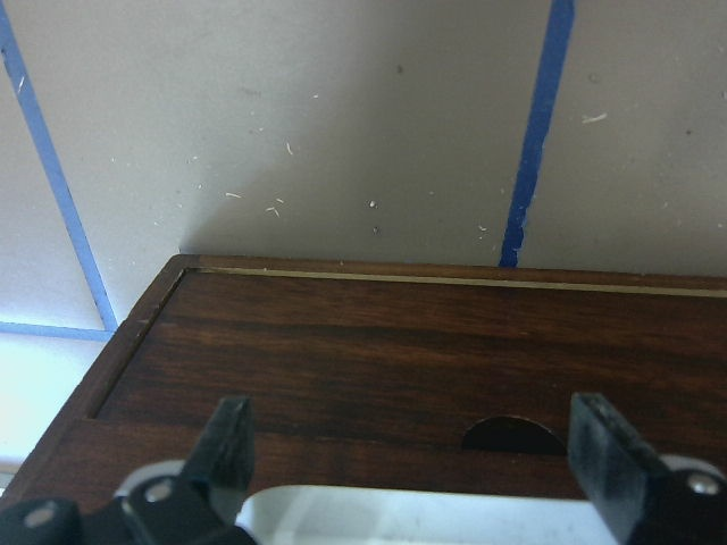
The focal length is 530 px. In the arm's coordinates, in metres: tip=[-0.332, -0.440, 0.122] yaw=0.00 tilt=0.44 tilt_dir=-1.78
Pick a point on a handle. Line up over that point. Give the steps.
Handle: pixel (398, 512)
Going straight down, the gripper lands at: (424, 197)
Offset right in the picture ≈ -0.003 m
Offset up in the picture ≈ -0.065 m
Picture right, in the arm's axes = (cos(yaw), sin(yaw)) = (cos(0.00), sin(0.00)) = (1.000, 0.000)
Picture up, in the arm's axes = (-sin(yaw), cos(yaw)) = (0.000, 1.000)
Move = offset right × picture right + offset up × picture up = -0.003 × (1.000, 0.000) + (-0.065) × (0.000, 1.000) = (-0.003, -0.065) m
Target = tip + move = (-0.332, -0.440) + (-0.003, -0.065) = (-0.335, -0.505) m
Distance to move = √((-0.003)² + (-0.065)²) = 0.065 m
Lined up before the move (within 0.02 m)? 0.065 ≥ 0.02, so no
